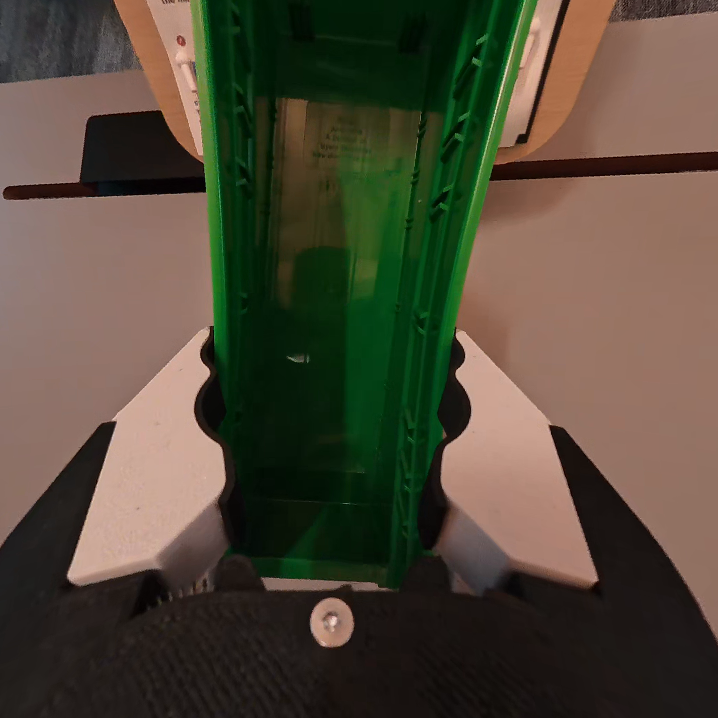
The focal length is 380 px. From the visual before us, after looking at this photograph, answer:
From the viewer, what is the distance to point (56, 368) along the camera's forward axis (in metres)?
0.448

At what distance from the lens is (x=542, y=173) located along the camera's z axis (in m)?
0.433

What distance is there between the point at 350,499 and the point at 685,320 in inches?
15.54

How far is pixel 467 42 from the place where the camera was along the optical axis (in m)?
0.150

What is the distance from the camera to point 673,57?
42.8 centimetres

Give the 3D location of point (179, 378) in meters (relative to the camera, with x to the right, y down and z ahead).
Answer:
(-0.049, 0.005, 0.098)

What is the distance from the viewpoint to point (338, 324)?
19.8cm

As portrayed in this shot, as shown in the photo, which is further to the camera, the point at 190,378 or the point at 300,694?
the point at 190,378

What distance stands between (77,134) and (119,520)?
63.7 centimetres

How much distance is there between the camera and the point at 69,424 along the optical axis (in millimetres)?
438

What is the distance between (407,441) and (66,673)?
132 mm

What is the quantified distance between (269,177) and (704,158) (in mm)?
479

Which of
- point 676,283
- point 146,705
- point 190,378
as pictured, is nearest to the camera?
point 146,705

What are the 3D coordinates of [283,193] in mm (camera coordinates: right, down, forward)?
(-39, -82, 184)

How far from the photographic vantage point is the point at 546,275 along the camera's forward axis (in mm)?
415

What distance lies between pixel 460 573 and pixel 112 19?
6.846ft

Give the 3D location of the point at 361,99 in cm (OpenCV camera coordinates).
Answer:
(0.0, -12.7, 18.5)

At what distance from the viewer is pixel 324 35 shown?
0.585 ft

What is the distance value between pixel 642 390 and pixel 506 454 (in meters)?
0.399

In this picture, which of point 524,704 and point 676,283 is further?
point 676,283

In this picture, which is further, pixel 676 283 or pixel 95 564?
pixel 676 283

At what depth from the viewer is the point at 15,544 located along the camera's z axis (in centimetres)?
5.8

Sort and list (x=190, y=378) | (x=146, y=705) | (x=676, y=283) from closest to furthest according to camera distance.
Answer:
(x=146, y=705)
(x=190, y=378)
(x=676, y=283)
